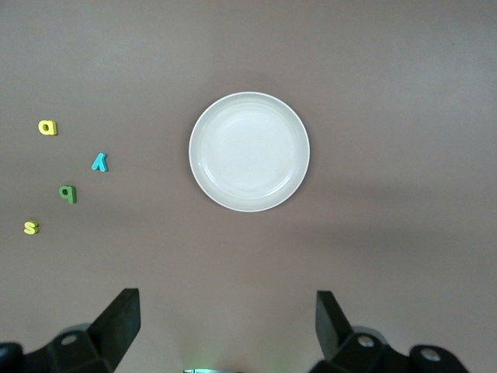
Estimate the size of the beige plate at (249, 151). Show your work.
Real size ≈ 19.8 cm
Opposite edges: (189, 151), (309, 151)
Apparent size = 309 - 189 = 120 px
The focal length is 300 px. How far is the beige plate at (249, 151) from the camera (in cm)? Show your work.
Distance from the camera = focal length · real size / apparent size = 300 · 19.8 / 120 = 49.5 cm
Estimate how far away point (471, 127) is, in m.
0.496
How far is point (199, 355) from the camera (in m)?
0.632
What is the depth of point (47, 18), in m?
0.467
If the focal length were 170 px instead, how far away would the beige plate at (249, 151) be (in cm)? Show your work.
Distance from the camera = focal length · real size / apparent size = 170 · 19.8 / 120 = 28.1 cm
